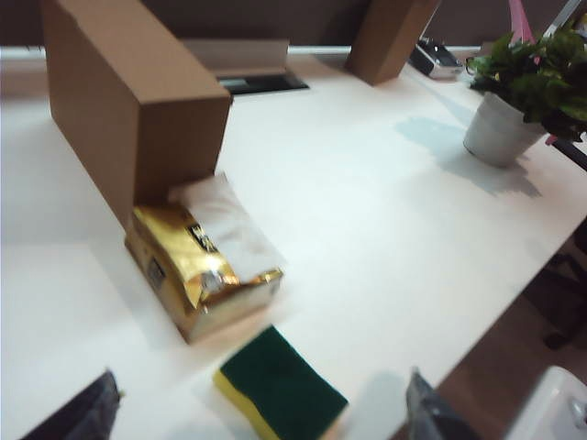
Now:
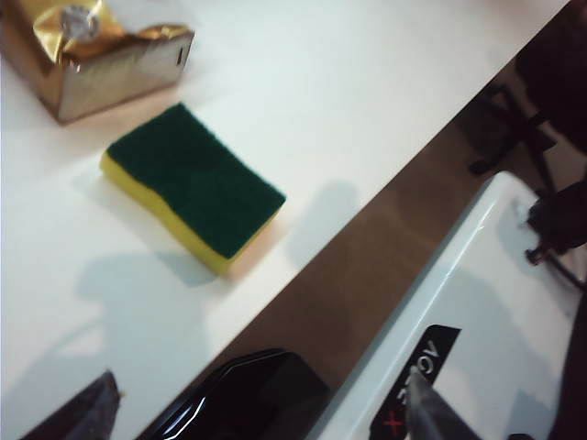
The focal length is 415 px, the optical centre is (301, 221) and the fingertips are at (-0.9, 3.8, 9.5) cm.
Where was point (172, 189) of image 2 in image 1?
[261, 397]
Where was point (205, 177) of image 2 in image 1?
[286, 385]
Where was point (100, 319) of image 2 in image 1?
out of view
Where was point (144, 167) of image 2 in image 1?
[242, 378]
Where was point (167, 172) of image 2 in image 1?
[259, 382]
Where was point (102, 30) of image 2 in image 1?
[226, 283]
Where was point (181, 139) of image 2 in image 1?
[271, 355]
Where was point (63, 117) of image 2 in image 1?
[191, 339]
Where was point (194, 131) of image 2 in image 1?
[280, 347]
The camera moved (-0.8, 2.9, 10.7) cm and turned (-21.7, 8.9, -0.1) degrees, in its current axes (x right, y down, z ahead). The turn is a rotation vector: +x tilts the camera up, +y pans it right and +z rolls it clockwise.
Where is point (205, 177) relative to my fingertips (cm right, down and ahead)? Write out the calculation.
In image 1: (286, 385)
Lens distortion: small
With the camera's turn undone = (286, 385) rotated by (21.7, -8.9, 0.1) degrees = (223, 221)
Disparity in y = 221 − 177 = 44 px
Pixels from centre = 221 − 221 = 0 px
Depth = (focal length × move down − pixels from centre × move ahead) / disparity = (415 × 2.9 − 0 × 10.7) / 44 = (1203.5 − 0) / 44 = 1203.5 / 44 = 27.4 cm
Right of the camera = (x − centre x) × depth / focal length = (205 − 301) × 27.4 / 415 = -6.3 cm
Down from the camera = (y − centre y) × depth / focal length = (177 − 221) × 27.4 / 415 = -2.9 cm
From the fingertips = (right, down, depth) − fingertips = (-6.3, -2.9, 27.4) − (-0.9, 3.8, 9.5) = (-5.4, -6.7, 17.9) cm
If I closed now, would that point be between the fingertips? no
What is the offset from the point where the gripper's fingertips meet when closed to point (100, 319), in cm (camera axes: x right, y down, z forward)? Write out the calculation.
In image 1: out of view, so can't triangulate
Depth by eye ≈ 23.8 cm
Right of the camera = (x − centre x) × depth / focal length = (100 − 301) × 23.8 / 415 = -11.5 cm
Down from the camera = (y − centre y) × depth / focal length = (319 − 221) × 23.8 / 415 = 5.6 cm
From the fingertips = (right, down, depth) − fingertips = (-11.5, 5.6, 23.8) − (-0.9, 3.8, 9.5) = (-10.6, 1.8, 14.3) cm
If I closed now, would that point be between the fingertips? no
